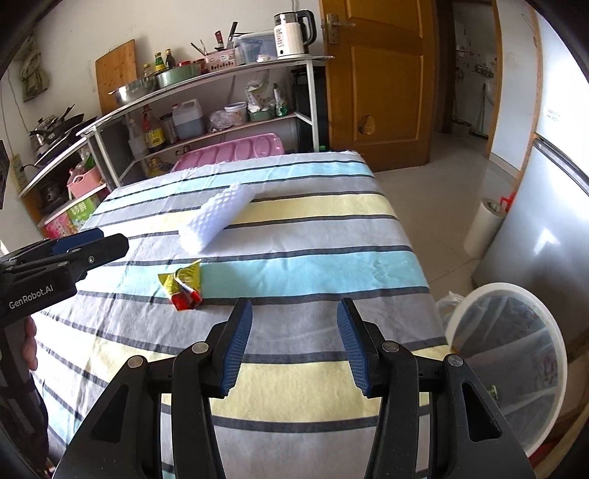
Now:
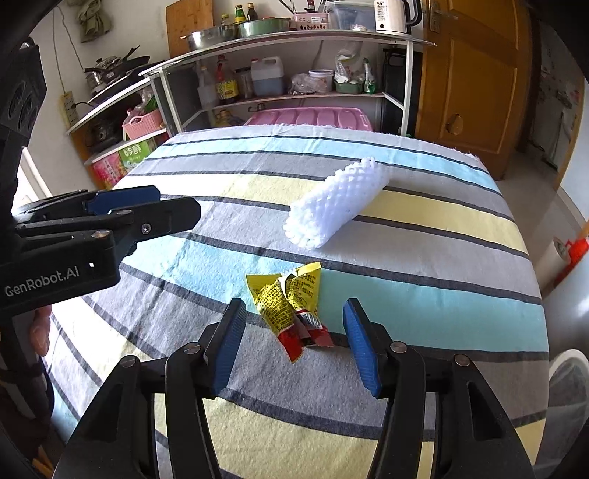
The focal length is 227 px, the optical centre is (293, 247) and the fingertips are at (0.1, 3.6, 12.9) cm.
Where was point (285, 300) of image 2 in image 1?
[177, 283]
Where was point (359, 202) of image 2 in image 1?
[226, 215]
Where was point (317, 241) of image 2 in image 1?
[199, 247]
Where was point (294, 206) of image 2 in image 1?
[182, 228]
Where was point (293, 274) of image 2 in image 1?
[182, 267]
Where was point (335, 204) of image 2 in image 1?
[206, 221]
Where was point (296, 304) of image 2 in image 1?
[183, 283]
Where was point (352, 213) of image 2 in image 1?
[222, 224]
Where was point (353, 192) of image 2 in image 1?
[220, 210]
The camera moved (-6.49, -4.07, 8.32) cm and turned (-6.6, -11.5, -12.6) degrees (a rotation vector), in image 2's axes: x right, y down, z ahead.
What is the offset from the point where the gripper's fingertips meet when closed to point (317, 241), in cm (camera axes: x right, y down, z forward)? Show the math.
Same point in image 1: (199, 247)
Lens distortion: too large to triangulate
Estimated depth: about 15.5 cm
Right of the camera = (x - centre x) * depth / focal length = (317 - 293) * 15.5 / 227 = 1.6 cm
Down from the camera = (y - centre y) * depth / focal length = (241 - 247) * 15.5 / 227 = -0.4 cm
From the fingertips = (right, down, depth) - fingertips = (1.6, -0.4, 15.5) - (0.1, 3.6, 12.9) = (1.5, -4.0, 2.6) cm
Between the fingers? no
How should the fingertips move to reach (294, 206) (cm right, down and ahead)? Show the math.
Same point in image 1: (182, 228)
Lens distortion: too large to triangulate
Estimated depth: about 15.8 cm
Right of the camera = (x - centre x) * depth / focal length = (294 - 293) * 15.8 / 227 = 0.1 cm
Down from the camera = (y - centre y) * depth / focal length = (206 - 247) * 15.8 / 227 = -2.9 cm
From the fingertips = (right, down, depth) - fingertips = (0.1, -2.9, 15.8) - (0.1, 3.6, 12.9) = (0.0, -6.5, 2.9) cm
Between the fingers? no
